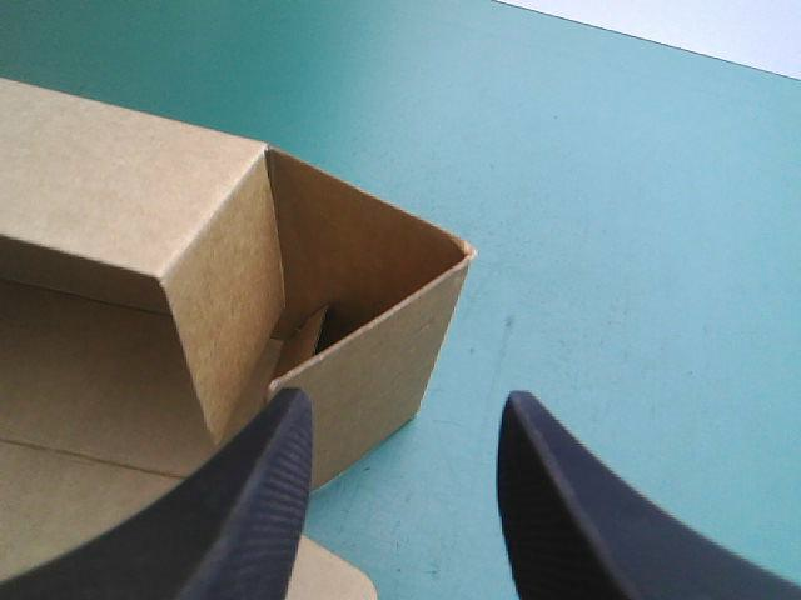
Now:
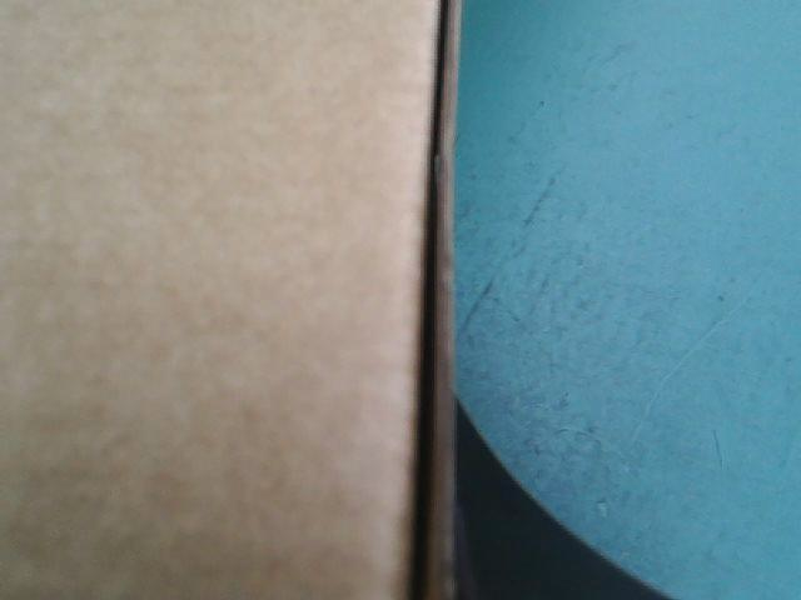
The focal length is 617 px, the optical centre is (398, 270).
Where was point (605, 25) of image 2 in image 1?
[318, 106]
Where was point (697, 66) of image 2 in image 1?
[366, 126]
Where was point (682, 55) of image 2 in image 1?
[358, 120]
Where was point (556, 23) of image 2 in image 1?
[292, 104]
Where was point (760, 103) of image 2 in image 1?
[397, 142]
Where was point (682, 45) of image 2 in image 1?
[358, 116]
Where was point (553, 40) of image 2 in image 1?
[291, 113]
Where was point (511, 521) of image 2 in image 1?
on the gripper
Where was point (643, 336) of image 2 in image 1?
hidden
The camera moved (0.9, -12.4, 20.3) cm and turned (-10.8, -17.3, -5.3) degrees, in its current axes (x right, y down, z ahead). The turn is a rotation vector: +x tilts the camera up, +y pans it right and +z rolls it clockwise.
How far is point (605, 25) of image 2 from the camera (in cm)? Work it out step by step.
Same point in image 1: (318, 106)
Lens distortion: small
With the camera's turn undone = (318, 106) rotated by (10.8, 17.3, 5.3) degrees = (530, -28)
Parallax in x = 530 - 605 = -75 px
Pixels from centre = 530 - 398 = 132 px
Depth = (focal length * move right - pixels from centre * move ahead) / parallax = (617 * 0.9 - 132 * 20.3) / (-75) = (555.3 - 2679.6) / (-75) = -2124.3 / (-75) = 28.3 cm
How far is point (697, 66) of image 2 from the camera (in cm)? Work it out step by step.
Same point in image 1: (366, 126)
Lens distortion: small
With the camera's turn undone = (366, 126) rotated by (10.8, 17.3, 5.3) degrees = (581, -6)
Parallax in x = 581 - 697 = -116 px
Pixels from centre = 581 - 398 = 183 px
Depth = (focal length * move right - pixels from centre * move ahead) / parallax = (617 * 0.9 - 183 * 20.3) / (-116) = (555.3 - 3714.9) / (-116) = -3159.6 / (-116) = 27.2 cm
